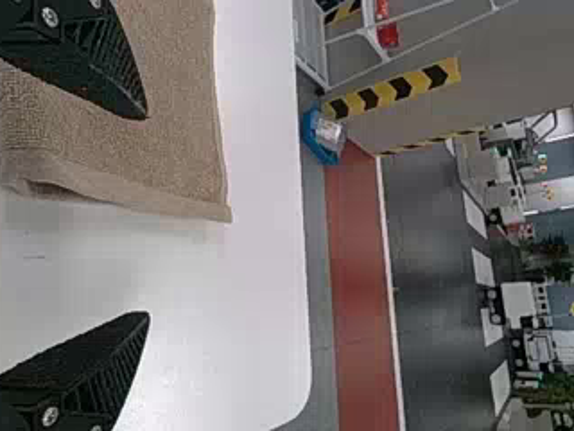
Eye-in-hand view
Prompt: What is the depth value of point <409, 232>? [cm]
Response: 359.3cm

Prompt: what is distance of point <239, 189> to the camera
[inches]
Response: 14.4in

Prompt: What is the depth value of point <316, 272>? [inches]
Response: 81.3in

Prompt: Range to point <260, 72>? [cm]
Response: 42.6cm

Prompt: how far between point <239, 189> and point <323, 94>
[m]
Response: 2.131m

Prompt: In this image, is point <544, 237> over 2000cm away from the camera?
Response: No

